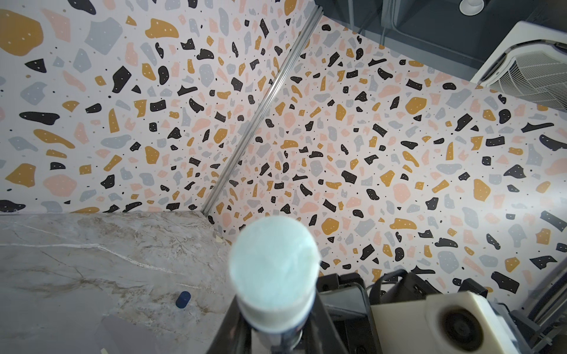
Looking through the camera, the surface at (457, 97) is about 65.0 centimetres away.
